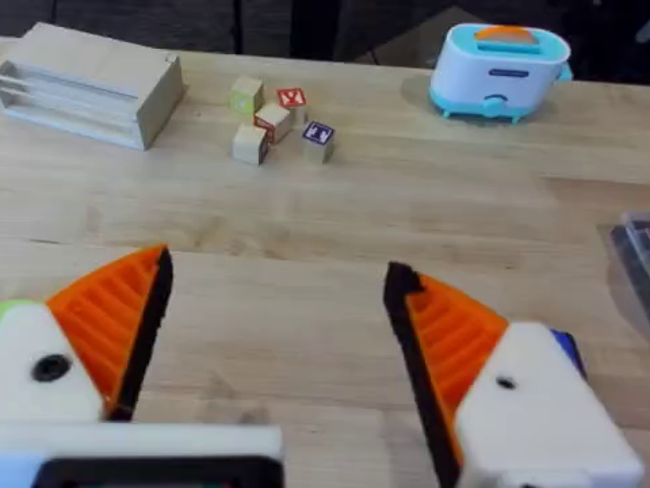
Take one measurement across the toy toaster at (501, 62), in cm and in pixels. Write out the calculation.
Real size ≈ 9.9 cm
Edge pixels: (497, 117), (504, 26)
Size in the image = √((504 − 497)² + (117 − 26)²) = 91 px
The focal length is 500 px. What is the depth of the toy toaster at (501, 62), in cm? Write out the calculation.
Distance = focal length × real size / size in the image = 500 × 9.9 / 91 = 54.4 cm
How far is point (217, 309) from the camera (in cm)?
45.1
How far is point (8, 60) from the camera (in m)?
0.56
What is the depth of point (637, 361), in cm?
43.9
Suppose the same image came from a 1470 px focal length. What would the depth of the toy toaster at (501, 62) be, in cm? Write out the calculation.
Distance = focal length × real size / size in the image = 1470 × 9.9 / 91 = 159.9 cm
